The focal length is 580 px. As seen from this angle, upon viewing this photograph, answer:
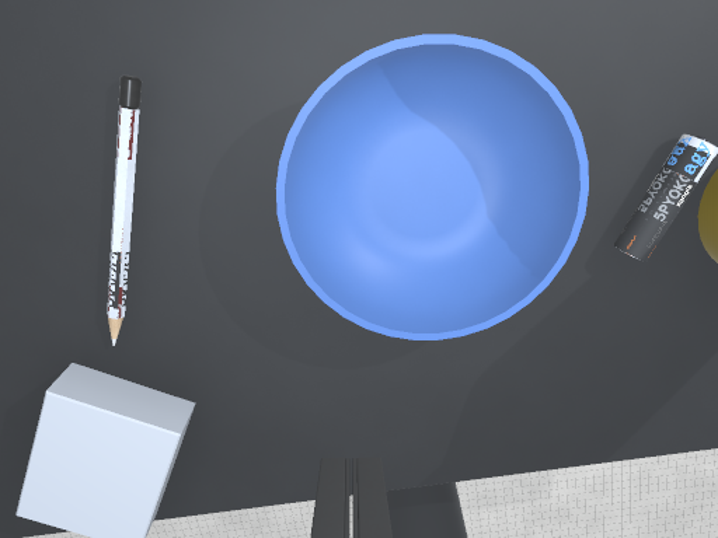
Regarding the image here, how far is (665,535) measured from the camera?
1135mm

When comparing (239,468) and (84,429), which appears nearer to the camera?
(84,429)

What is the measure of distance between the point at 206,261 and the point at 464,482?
972 millimetres

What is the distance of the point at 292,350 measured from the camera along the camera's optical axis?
0.861ft

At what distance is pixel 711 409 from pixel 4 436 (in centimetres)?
33.9

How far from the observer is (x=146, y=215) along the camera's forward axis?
240mm

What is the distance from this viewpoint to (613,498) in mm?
1102

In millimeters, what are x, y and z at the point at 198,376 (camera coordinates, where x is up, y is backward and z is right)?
(-50, -267, -74)

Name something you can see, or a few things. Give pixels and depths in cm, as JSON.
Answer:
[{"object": "pencil", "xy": [122, 199], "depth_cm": 23.0}, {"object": "box", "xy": [103, 454], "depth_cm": 25.2}, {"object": "bowl", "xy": [432, 187], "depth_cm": 23.2}, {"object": "battery", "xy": [666, 196], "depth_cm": 22.3}]

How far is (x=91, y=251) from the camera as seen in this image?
0.806ft

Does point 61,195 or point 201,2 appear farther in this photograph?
point 61,195

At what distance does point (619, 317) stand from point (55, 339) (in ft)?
0.831

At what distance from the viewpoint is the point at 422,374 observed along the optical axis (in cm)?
26.7

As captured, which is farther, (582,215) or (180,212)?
(180,212)

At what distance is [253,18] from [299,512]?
41.95 inches

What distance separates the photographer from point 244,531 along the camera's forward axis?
113.2 cm

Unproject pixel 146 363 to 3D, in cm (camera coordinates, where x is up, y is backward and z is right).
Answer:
(-4.4, -26.5, -9.8)

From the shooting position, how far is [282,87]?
222 millimetres
